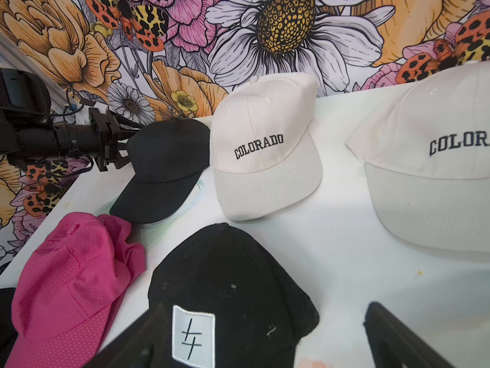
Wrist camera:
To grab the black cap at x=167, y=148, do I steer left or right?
Left.

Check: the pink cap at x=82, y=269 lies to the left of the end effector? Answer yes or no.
Yes.

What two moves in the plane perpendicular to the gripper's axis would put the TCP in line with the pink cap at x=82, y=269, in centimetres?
Left by 24.5 centimetres / down by 11.8 centimetres.

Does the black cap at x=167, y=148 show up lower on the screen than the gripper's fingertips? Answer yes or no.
No.

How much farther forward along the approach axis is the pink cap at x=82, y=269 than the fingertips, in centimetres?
13.7 centimetres.

